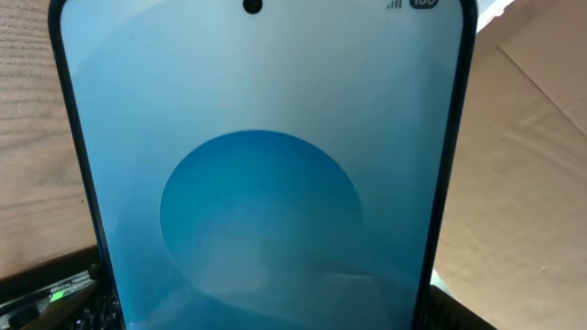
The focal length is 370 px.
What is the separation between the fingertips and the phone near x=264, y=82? approx 5.7 centimeters
